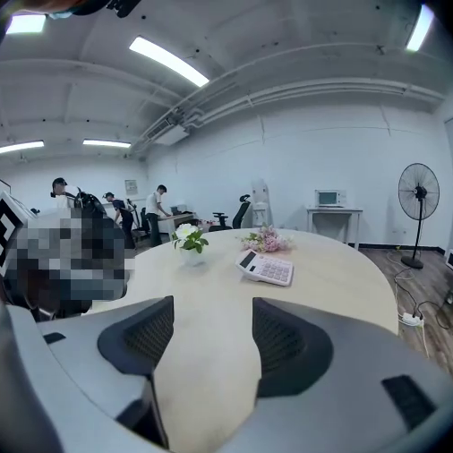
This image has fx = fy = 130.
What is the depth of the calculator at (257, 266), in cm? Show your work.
Real size ≈ 16.2 cm
Opposite edges: (237, 260), (292, 277)
Size in the image = √((292 - 237)² + (277 - 260)²) = 58 px
Distance from the camera = focal length × real size / size in the image = 130 × 16.2 / 58 = 36.3 cm
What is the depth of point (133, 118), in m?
2.82
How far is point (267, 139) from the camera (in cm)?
247.4
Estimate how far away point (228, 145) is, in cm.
299.3
